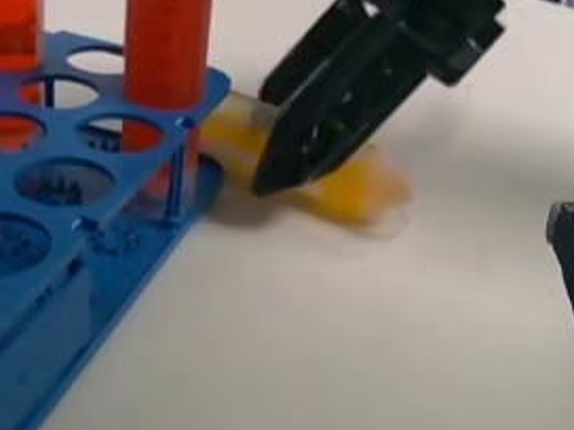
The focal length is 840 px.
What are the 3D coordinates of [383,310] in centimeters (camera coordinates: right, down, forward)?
(3.0, 3.0, 27.2)

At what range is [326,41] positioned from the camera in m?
0.33

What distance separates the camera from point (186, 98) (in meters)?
0.28

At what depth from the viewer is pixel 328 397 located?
0.23 m

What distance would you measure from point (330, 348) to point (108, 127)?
9.8 centimetres

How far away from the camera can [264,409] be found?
0.23 metres

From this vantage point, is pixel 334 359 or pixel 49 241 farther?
pixel 334 359

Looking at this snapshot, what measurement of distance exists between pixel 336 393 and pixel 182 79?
11.0 centimetres

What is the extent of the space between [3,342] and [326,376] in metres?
0.10

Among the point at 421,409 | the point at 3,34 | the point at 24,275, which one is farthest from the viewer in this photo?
the point at 3,34

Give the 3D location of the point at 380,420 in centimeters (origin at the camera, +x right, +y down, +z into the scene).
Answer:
(2.4, 5.5, 23.1)

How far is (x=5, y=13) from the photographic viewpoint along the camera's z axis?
277 millimetres

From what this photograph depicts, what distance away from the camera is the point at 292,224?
0.30 m

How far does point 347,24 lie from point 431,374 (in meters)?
0.14

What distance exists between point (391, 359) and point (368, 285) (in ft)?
0.11

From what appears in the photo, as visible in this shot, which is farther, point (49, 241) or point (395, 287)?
point (395, 287)

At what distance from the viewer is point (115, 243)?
0.894 feet

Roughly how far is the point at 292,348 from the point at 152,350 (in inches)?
1.61

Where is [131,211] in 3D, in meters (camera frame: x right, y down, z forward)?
(-0.054, -0.001, 0.287)

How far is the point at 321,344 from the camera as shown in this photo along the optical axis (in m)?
0.25

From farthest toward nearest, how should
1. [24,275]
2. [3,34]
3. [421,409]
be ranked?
1. [3,34]
2. [421,409]
3. [24,275]

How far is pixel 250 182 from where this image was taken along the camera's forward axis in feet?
1.04

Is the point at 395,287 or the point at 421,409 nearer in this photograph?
the point at 421,409
